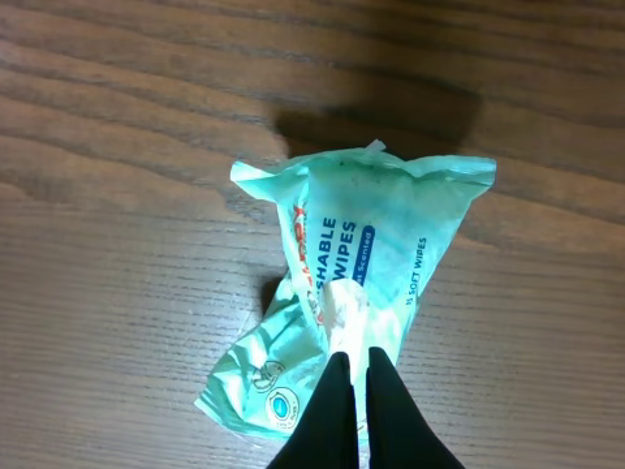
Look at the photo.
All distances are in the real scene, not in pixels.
Point (440, 138) and point (501, 400) sit about 0.116 m from each other.
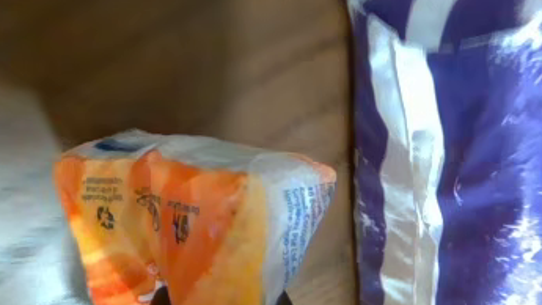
Point (362, 186) and point (47, 145) sit about 0.076 m from each other.
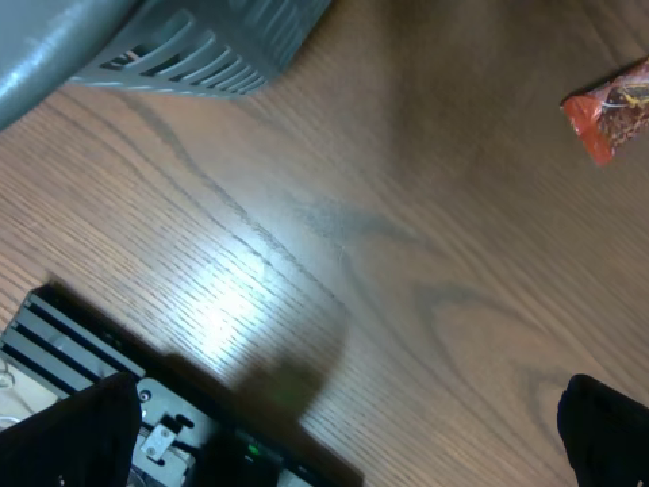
Point (295, 402) and point (599, 230) sit about 0.275 m from each other.
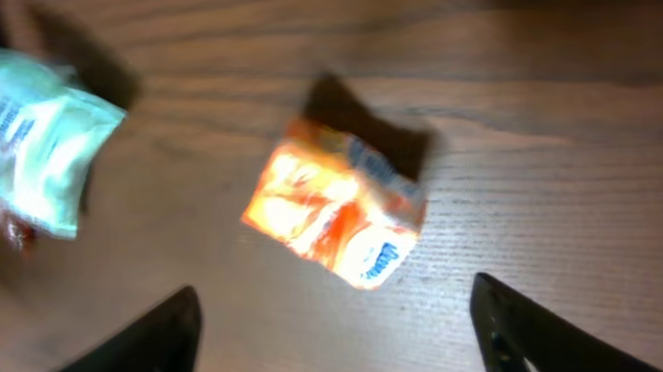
Point (632, 105) and point (194, 146) sit about 0.195 m from each other.
